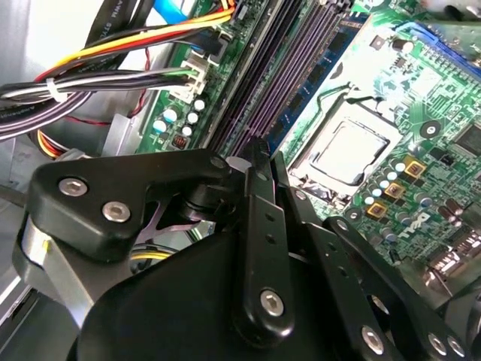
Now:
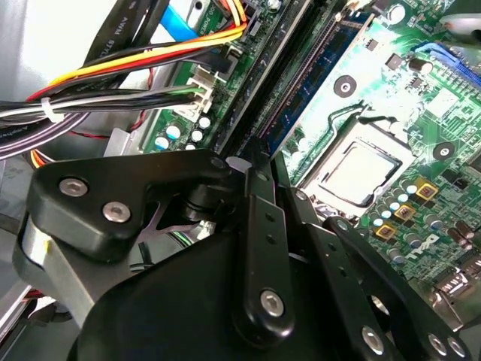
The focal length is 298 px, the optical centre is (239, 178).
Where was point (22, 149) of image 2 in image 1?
[30, 127]
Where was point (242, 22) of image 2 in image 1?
[230, 6]
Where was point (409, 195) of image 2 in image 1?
[398, 173]
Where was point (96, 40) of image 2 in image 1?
[95, 22]
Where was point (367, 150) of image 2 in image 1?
[355, 129]
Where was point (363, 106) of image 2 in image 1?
[350, 87]
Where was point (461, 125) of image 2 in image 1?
[445, 103]
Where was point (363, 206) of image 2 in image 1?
[354, 185]
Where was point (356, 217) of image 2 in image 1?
[348, 196]
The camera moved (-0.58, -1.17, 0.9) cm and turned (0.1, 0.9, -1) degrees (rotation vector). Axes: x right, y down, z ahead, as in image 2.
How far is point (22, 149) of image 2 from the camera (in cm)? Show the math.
Same point in image 1: (30, 127)
Lens distortion: small
Corrected for the turn = (30, 127) rotated by (-0.1, -0.9, 1) degrees = (24, 123)
Parallax in y = 123 - 149 = -26 px
Pixels from centre = 123 - 178 = -55 px
Depth = (focal length · move down - pixels from centre · move ahead) / parallax = (298 · (-1.17) - (-55) · 0.9) / (-26) = (-348.66 - (-49.5)) / (-26) = -299.16 / (-26) = 11.5 cm
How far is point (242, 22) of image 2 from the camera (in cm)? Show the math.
Same point in image 1: (230, 6)
Lens distortion: small
Corrected for the turn = (230, 6) rotated by (-0.1, -0.9, 1) degrees = (228, 6)
Parallax in y = 6 - 22 = -16 px
Pixels from centre = 6 - 178 = -172 px
Depth = (focal length · move down - pixels from centre · move ahead) / parallax = (298 · (-1.17) - (-172) · 0.9) / (-16) = (-348.66 - (-154.8)) / (-16) = -193.86 / (-16) = 12.1 cm
